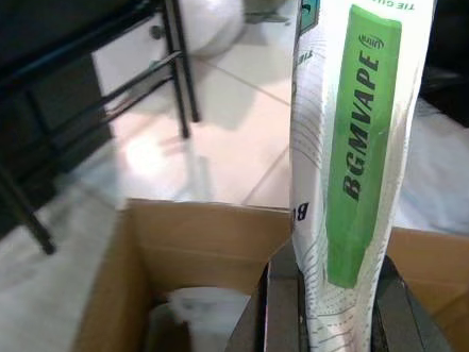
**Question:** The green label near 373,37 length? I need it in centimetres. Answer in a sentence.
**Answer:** The true length of the green label near 373,37, not its pixel size, is 4.5 centimetres.

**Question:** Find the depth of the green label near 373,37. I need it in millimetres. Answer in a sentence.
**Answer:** From the viewpoint of this photo, the green label near 373,37 is 71 millimetres away.

